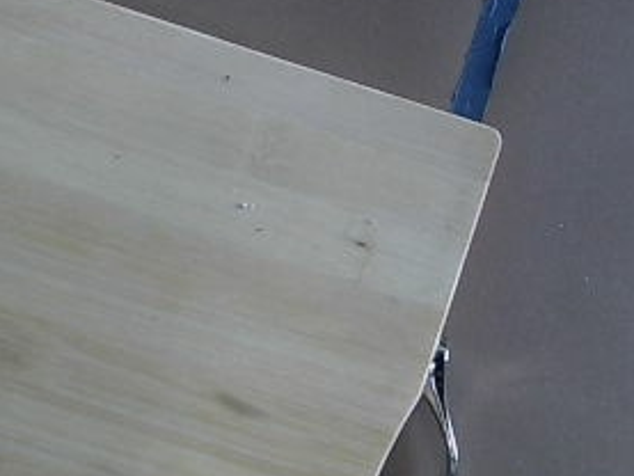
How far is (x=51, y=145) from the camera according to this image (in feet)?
1.006

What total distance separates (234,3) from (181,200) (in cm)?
6.2

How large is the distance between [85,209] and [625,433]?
17.7 cm

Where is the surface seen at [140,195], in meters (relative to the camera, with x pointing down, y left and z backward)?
(-0.012, 0.052, -0.308)

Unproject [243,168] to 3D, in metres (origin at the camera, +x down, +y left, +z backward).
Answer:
(-0.020, 0.021, -0.309)

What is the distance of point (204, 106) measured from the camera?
0.309m

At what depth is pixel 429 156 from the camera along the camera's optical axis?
31.1cm

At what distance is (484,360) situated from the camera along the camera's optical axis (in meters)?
0.323

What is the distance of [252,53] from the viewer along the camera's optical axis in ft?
1.017

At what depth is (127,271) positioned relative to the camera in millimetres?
308

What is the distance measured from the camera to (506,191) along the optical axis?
32.3 centimetres

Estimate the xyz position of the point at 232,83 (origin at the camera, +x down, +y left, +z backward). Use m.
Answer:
(-0.045, 0.025, -0.309)

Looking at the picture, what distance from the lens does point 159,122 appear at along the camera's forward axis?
0.308 meters

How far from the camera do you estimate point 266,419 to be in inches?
12.19

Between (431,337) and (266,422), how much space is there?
0.054m

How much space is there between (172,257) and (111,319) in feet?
0.084

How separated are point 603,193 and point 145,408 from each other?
15.2 centimetres
